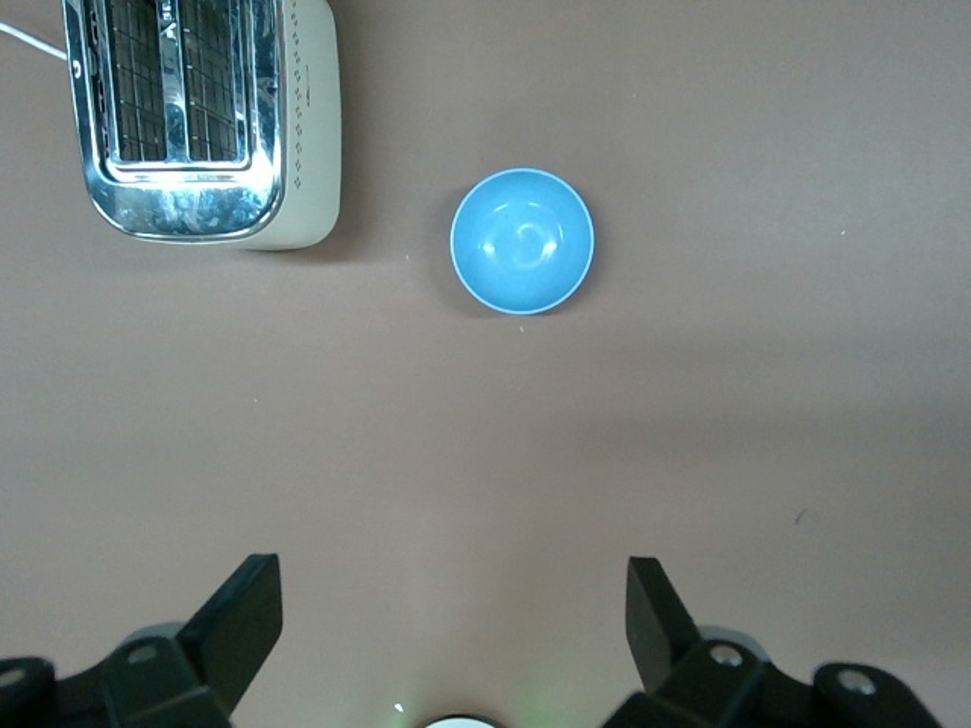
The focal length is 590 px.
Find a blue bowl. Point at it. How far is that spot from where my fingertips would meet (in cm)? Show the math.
Where the fingertips would meet: at (453, 592), depth ≈ 16.4 cm
Blue bowl: at (521, 226), depth ≈ 58.9 cm
Forward = object depth - fingertip depth = 58.9 - 16.4 = 42.5 cm
Right of the fingertips ≈ 4.1 cm
Down from the fingertips ≈ -20.6 cm
Straight-line distance = √(forward² + right² + down²) = √(42.5² + 4.1² + (-20.6)²) = 47.4 cm
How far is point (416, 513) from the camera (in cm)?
65.8
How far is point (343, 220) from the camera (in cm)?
60.7
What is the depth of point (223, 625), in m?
0.121
